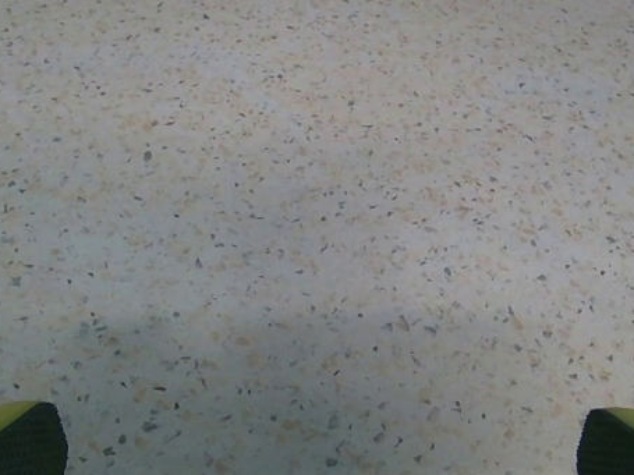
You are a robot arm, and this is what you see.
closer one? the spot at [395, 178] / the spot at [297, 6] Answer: spot at [395, 178]
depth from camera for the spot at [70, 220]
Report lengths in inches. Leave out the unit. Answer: 7.8
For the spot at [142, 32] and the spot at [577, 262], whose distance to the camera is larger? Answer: spot at [142, 32]
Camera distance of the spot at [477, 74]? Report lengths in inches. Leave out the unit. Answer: 11.0
